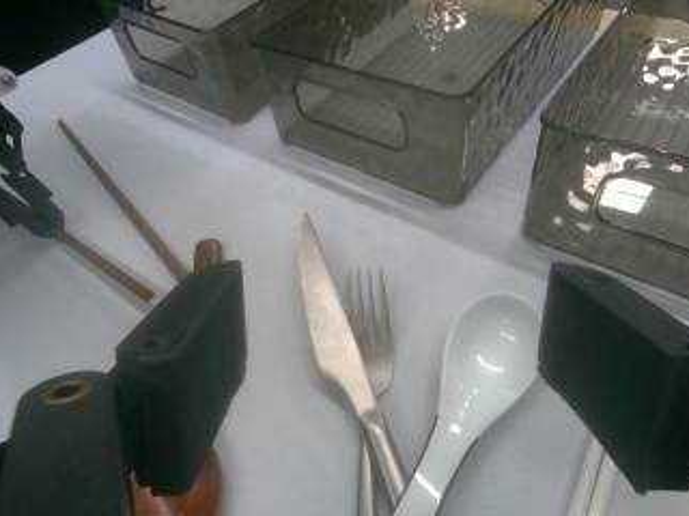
depth of the fork at (373, 317)
9.5 in
depth of the white spoon at (485, 360)
8.2 in
depth of the knife at (330, 312)
9.1 in
depth of the spot at pixel (364, 183)
12.2 in
depth of the spot at pixel (616, 93)
13.1 in
depth of the spot at pixel (408, 233)
10.9 in
From the viewpoint of this shot, is the spot at pixel (151, 127) under 22 in away? (yes/no)
Yes
